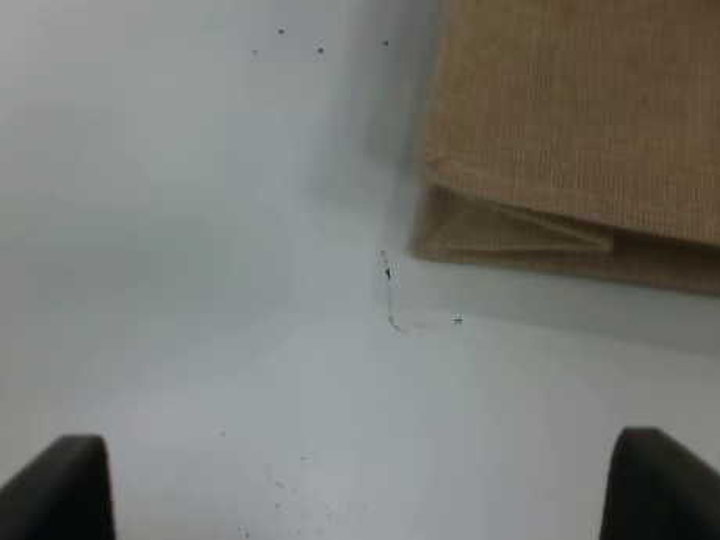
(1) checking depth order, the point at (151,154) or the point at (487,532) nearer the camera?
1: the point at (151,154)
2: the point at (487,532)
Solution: 2
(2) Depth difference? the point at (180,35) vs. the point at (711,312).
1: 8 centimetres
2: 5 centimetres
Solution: 1
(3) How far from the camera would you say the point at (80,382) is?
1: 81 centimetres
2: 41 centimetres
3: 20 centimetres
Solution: 2
